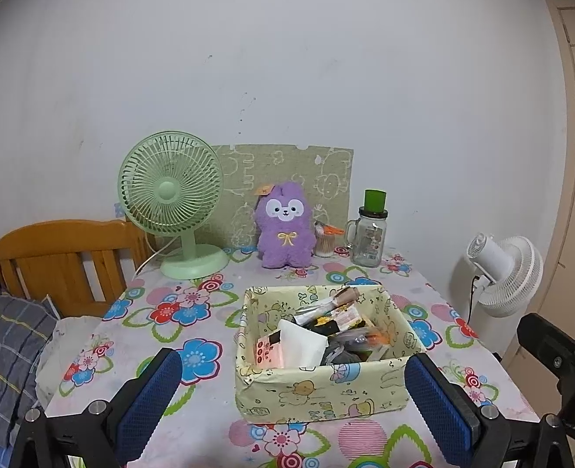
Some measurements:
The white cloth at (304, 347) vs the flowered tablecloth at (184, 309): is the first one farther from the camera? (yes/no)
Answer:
no
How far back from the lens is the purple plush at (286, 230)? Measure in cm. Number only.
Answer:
62.4
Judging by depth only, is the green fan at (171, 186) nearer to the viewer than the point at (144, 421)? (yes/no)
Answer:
no
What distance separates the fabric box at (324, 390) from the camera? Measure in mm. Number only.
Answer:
221
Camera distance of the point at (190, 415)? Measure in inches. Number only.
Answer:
9.9
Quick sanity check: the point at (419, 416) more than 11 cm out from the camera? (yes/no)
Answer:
yes
